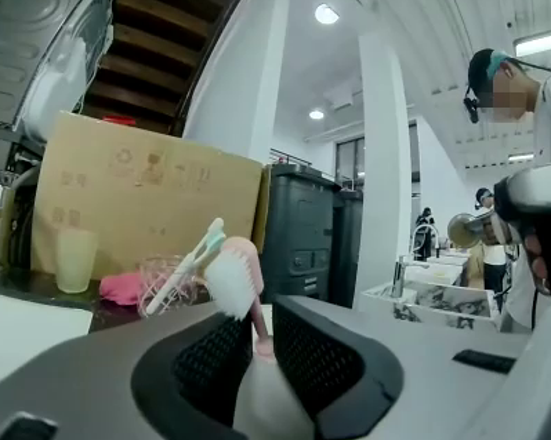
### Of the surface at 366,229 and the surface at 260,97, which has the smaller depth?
When the surface at 366,229 and the surface at 260,97 are compared by distance to the camera, the closer is the surface at 260,97.

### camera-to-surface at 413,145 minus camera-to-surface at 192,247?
The extra depth of the surface at 413,145 over the surface at 192,247 is 4539 mm.

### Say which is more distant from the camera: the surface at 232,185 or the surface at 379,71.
From the camera's viewpoint, the farther of the surface at 232,185 and the surface at 379,71 is the surface at 379,71.

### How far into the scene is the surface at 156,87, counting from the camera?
The camera sees the surface at 156,87 at a depth of 1486 mm.

